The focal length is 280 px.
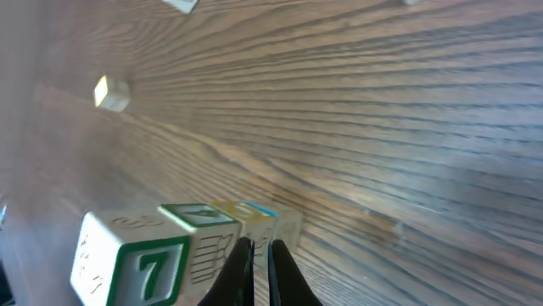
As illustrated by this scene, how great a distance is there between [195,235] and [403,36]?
15.6 centimetres

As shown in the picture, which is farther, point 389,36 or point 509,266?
point 389,36

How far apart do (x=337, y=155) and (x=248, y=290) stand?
123 millimetres

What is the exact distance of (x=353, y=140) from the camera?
0.557ft

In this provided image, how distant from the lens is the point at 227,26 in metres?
0.257

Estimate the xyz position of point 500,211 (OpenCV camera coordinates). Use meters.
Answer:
(0.105, 0.027, 0.124)

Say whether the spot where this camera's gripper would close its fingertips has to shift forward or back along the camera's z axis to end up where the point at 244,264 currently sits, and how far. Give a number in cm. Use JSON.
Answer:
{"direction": "back", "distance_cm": 2.1}

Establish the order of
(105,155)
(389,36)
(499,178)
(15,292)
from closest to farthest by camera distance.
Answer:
(499,178) → (389,36) → (105,155) → (15,292)

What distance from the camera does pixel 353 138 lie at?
17.0 centimetres

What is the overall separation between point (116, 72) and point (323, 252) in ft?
1.251

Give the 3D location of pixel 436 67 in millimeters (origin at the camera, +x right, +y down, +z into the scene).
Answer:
(90, -45, 147)

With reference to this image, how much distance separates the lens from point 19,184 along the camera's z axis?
2.111 ft

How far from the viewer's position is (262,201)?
20.6cm

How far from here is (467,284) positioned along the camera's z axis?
5.01 inches

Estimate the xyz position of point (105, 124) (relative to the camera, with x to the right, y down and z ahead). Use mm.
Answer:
(-235, -39, 394)

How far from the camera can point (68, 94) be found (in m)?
0.515

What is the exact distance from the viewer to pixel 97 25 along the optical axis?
469mm

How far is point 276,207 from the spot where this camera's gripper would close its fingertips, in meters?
0.083

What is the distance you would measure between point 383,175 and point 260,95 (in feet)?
0.370

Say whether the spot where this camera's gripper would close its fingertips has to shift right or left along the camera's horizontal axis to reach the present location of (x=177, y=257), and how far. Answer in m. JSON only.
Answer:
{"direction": "left", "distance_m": 0.035}

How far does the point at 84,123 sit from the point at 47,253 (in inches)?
9.45

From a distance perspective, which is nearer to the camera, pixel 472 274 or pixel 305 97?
pixel 472 274

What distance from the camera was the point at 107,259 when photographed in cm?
9.0

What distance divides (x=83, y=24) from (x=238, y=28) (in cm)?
43.8

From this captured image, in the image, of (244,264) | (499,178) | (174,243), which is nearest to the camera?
(244,264)

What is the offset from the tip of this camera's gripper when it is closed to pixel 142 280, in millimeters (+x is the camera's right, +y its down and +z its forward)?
(-44, 11, 1)

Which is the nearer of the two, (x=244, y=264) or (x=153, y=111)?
(x=244, y=264)
